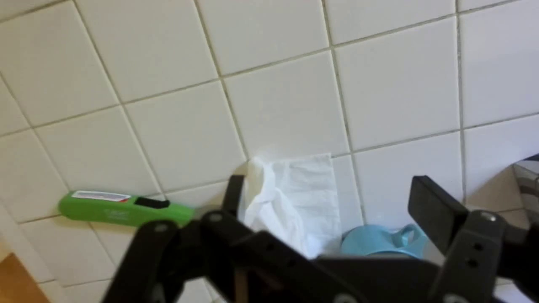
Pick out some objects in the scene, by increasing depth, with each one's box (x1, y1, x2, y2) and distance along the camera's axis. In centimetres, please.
- light blue cup: [341, 224, 427, 259]; 32.3 cm
- white tissue: [243, 154, 342, 258]; 35.5 cm
- green lighter: [59, 191, 194, 227]; 35.7 cm

